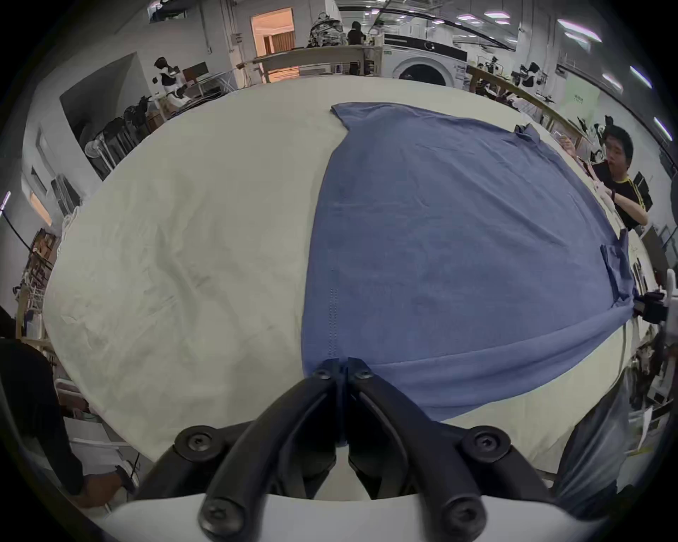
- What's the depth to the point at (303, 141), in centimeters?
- 23.0cm.
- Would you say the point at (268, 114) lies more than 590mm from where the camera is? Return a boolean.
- False
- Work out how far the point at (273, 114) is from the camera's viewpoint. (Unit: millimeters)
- 300mm.
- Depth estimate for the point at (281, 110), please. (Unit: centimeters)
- 31.1cm.
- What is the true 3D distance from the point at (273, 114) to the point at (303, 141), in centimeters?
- 16.9cm.
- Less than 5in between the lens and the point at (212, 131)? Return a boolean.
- False
